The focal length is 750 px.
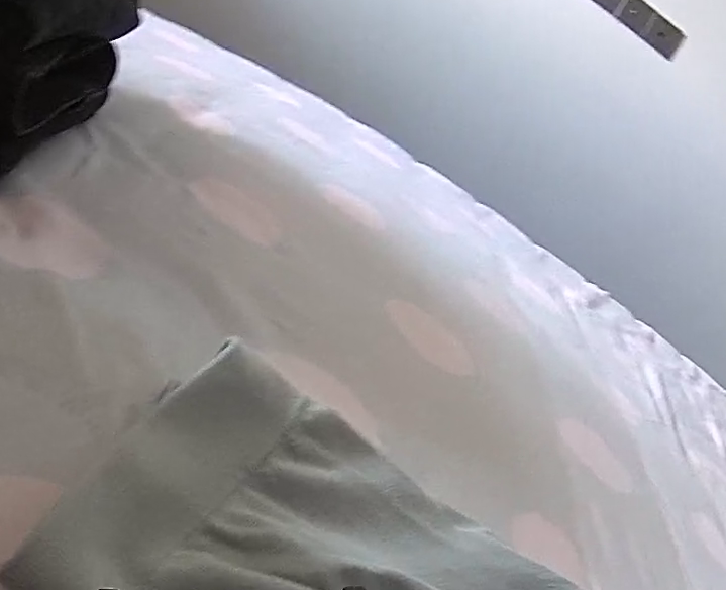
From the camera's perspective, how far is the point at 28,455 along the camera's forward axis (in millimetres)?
217

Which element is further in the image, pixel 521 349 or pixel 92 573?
pixel 521 349

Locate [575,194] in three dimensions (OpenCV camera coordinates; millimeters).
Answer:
(563, -276, 1934)

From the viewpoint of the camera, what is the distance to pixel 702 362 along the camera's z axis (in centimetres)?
202.1

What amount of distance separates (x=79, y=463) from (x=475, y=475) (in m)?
0.220

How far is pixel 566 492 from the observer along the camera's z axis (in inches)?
17.35

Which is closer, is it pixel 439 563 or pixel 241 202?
pixel 439 563

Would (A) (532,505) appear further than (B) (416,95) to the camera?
No

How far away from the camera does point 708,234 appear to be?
192.6 cm

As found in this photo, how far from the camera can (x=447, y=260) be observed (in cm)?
70.0

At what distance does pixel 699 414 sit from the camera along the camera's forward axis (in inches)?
35.66

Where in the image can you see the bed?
(436,237)

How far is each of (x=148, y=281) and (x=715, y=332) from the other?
1986 mm

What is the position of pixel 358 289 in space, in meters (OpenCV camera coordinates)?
(-0.003, -0.004, 0.502)

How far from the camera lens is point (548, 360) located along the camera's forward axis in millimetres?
643

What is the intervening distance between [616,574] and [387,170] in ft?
1.995

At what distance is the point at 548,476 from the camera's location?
1.458ft

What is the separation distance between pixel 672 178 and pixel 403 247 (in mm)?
1519
